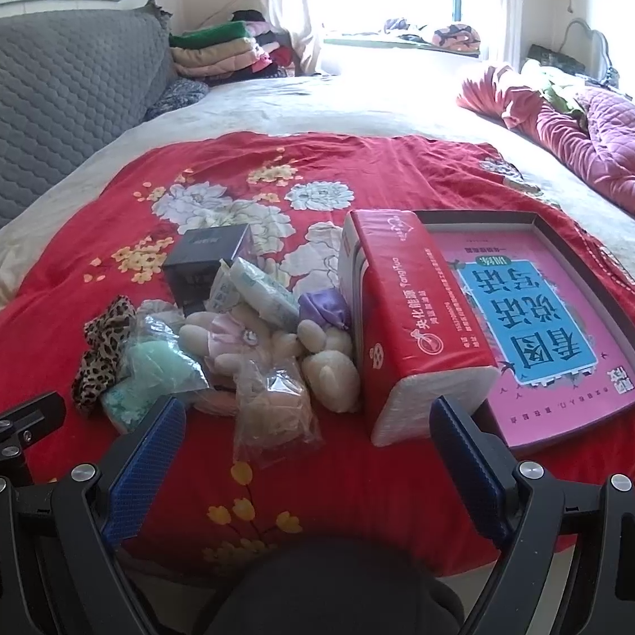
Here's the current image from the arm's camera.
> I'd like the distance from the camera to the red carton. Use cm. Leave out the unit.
19.5
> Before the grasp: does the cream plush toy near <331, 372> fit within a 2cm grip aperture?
no
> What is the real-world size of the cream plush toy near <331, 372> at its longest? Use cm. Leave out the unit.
6.0
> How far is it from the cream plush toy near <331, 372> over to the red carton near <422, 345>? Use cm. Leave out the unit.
6.3
